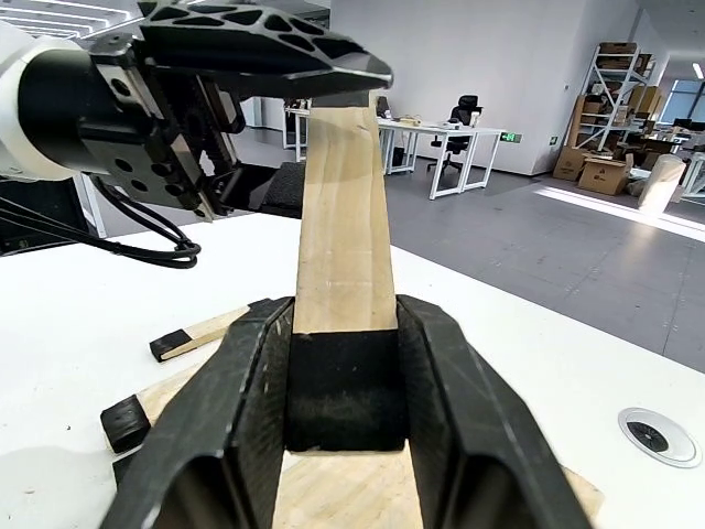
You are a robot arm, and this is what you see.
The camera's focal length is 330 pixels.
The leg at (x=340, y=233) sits 116 millimeters from the camera.
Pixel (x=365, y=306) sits 98 millimeters from the camera.
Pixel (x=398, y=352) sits 89 millimeters from the camera.
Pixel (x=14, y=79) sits 135 millimeters from the camera.
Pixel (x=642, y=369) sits 343 millimeters from the camera.
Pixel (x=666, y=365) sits 352 millimeters from the camera.
